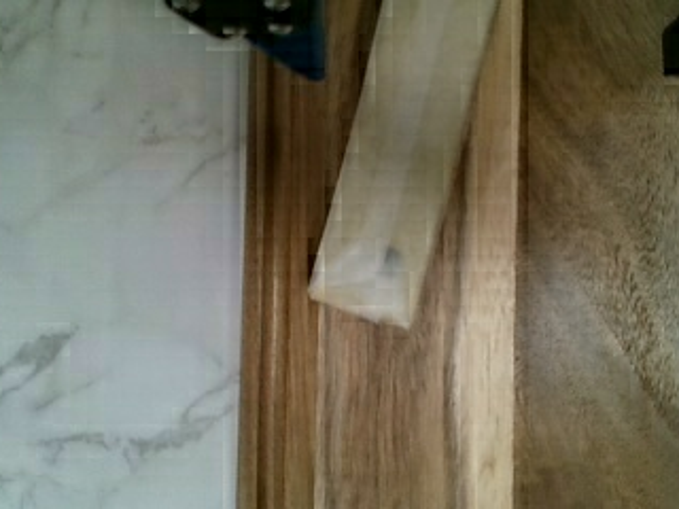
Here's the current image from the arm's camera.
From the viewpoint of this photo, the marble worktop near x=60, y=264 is 0.255 meters away.
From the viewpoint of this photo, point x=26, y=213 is 0.257 meters away.
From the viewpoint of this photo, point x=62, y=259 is 0.255 meters away.
